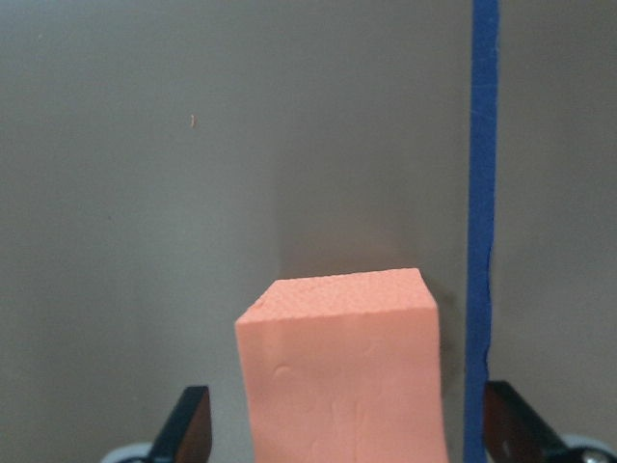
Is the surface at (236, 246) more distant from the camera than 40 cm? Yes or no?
No.

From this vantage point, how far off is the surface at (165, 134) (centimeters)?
About 18.6 cm.

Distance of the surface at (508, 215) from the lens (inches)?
About 6.8 in.

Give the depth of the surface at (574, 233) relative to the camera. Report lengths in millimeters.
About 170 mm.

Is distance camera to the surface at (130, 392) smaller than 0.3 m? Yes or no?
Yes.

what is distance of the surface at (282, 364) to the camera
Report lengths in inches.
About 5.0 in.

